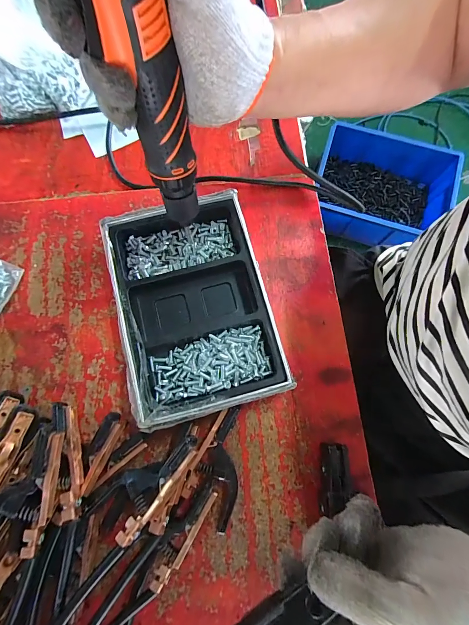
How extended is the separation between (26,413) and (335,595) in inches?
11.46

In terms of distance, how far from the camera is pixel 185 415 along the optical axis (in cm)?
28.3

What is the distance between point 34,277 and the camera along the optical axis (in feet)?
1.163

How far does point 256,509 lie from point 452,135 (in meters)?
1.477

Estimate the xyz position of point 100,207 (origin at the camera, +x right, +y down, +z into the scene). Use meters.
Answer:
(-0.166, -0.131, 0.375)

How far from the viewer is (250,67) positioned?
0.194 m

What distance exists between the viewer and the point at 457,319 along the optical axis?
26.1 cm

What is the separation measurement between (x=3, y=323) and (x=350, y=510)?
0.392 meters

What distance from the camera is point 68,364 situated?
33.4cm

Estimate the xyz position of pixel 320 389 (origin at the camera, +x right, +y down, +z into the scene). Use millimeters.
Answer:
(95, 85, 333)

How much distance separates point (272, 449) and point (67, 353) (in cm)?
24.7

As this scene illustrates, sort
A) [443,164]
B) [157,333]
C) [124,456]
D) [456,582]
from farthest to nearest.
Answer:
1. [443,164]
2. [157,333]
3. [124,456]
4. [456,582]

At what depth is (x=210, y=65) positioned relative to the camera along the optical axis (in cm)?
18.0

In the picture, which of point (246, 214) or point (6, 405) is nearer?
point (6, 405)

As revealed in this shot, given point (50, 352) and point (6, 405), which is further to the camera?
point (50, 352)

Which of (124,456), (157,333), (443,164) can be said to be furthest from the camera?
(443,164)

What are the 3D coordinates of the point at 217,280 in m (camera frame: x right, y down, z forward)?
(-0.020, -0.037, 0.351)

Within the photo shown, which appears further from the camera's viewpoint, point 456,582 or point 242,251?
point 242,251

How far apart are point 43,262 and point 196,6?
0.307m

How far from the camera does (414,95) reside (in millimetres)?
288

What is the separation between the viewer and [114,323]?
0.344 metres

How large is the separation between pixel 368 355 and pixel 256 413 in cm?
16.6

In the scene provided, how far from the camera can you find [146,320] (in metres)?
0.337
